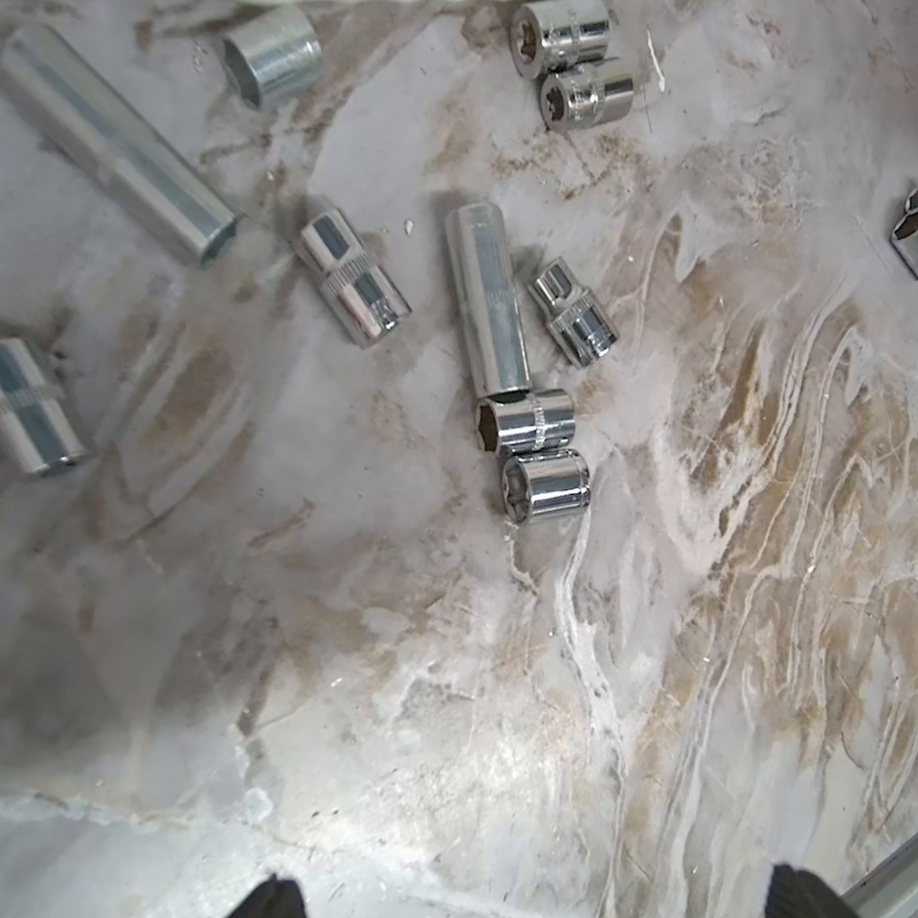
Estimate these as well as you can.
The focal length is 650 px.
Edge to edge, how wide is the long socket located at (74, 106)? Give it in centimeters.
1.6 cm

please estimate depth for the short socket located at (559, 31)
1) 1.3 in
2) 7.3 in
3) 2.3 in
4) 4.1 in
2

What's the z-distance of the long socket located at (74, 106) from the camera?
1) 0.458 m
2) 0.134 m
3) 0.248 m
2

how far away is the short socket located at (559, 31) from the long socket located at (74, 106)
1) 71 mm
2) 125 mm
2

